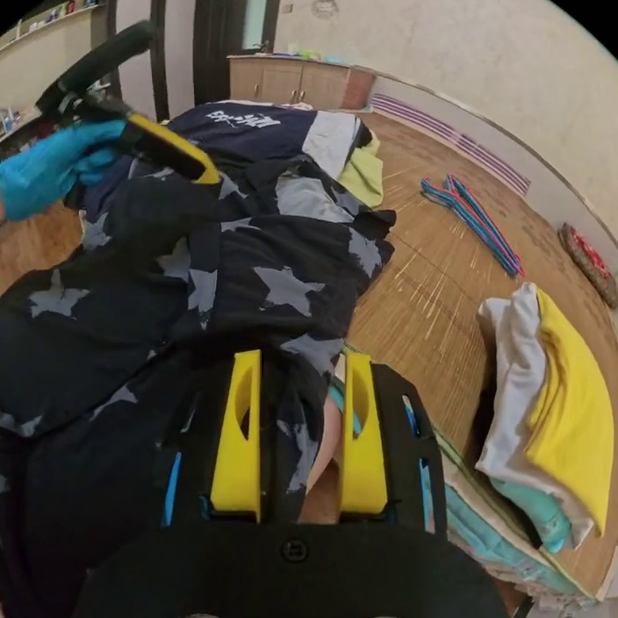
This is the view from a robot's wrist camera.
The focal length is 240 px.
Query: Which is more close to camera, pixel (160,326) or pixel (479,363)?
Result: Pixel (160,326)
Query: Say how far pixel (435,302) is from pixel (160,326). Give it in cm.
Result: 37.5 cm
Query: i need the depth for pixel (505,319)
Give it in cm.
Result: 29.1 cm
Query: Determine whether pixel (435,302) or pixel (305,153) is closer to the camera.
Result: Pixel (435,302)
